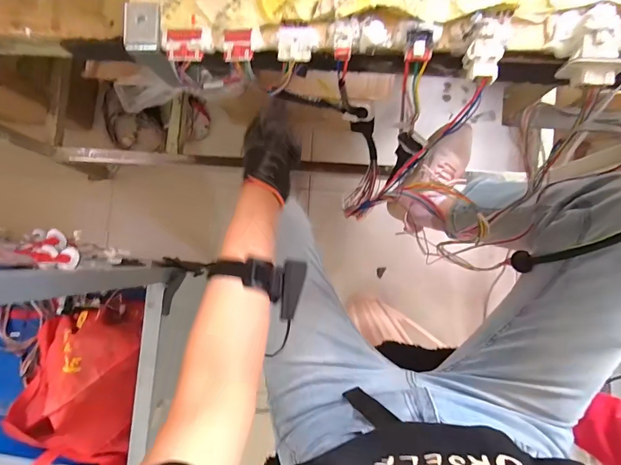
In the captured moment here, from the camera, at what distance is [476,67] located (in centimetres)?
29.0

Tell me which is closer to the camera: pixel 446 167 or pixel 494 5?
pixel 494 5

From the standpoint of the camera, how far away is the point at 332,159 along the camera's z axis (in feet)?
3.631

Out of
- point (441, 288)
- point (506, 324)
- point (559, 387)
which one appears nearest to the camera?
point (559, 387)

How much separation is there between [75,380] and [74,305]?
0.248 metres

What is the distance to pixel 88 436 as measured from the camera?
2.638 feet

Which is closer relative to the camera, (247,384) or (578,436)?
(247,384)

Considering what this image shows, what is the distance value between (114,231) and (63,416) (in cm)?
52.1

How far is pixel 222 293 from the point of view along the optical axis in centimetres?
36.9

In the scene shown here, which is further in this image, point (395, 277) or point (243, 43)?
point (395, 277)

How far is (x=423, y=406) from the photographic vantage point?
43.3 centimetres

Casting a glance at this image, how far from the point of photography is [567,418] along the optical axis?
46.1 cm

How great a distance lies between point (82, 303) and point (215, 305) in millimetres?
824

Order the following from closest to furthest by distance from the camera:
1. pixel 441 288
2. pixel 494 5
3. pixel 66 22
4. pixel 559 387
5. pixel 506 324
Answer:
pixel 494 5
pixel 66 22
pixel 559 387
pixel 506 324
pixel 441 288

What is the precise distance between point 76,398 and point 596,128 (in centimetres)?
106.2

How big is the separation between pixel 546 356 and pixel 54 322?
106.6 cm

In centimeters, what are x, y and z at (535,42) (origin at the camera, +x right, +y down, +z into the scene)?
(18.2, -15.4, 30.3)

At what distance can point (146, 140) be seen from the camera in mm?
1149

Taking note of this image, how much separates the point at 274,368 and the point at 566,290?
1.307 ft

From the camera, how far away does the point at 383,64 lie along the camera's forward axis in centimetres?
35.3

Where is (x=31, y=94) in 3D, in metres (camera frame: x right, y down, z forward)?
(-0.686, -0.340, 0.906)

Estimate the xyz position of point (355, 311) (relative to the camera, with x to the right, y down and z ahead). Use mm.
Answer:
(114, 204, 948)

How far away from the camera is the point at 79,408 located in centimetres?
81.3
